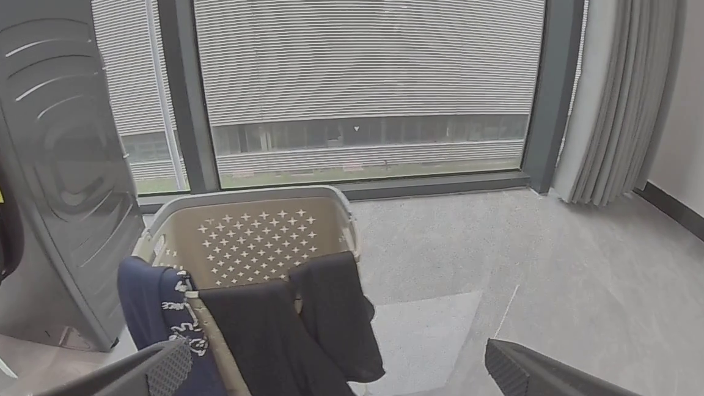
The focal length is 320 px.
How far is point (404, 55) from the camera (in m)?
1.162
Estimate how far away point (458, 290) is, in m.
0.842
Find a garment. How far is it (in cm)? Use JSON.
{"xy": [335, 309], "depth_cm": 44.6}
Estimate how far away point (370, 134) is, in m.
1.295
